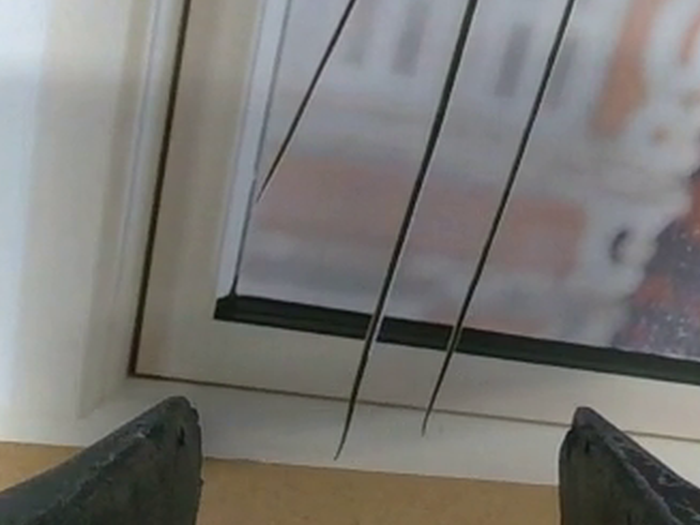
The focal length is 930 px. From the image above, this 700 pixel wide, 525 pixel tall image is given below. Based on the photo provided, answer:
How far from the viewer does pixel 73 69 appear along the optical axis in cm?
13.2

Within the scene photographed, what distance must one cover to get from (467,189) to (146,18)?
5.4 cm

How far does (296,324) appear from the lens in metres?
0.152

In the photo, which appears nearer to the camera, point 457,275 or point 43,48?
point 43,48

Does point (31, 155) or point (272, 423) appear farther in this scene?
point (272, 423)

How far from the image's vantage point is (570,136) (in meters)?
0.148

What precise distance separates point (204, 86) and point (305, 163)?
0.018m

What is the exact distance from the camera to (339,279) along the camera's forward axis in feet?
0.493

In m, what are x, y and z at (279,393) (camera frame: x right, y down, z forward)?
(-0.012, 0.022, 0.156)

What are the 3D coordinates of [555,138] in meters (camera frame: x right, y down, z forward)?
(0.033, -0.020, 0.148)

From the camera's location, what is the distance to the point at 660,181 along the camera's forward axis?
15.4 cm

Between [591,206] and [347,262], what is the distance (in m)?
0.042

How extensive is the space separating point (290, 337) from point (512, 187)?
44 mm

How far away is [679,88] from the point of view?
0.148 m

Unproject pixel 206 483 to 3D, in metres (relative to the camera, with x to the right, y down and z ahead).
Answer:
(-0.024, 0.038, 0.160)

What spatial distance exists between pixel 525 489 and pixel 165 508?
7.5 cm

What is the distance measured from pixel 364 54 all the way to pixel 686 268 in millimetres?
69

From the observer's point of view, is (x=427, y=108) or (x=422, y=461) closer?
(x=427, y=108)

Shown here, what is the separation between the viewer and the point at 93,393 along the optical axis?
15.0 cm

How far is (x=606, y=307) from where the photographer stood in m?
0.161

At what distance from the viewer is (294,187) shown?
0.470 feet
